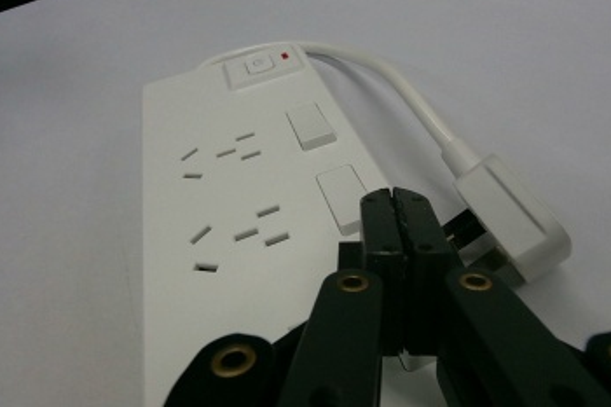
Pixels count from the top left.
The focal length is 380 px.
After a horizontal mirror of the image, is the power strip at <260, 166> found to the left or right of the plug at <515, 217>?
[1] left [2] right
[2]

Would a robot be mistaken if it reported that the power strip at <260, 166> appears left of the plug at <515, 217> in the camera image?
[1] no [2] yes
[1]

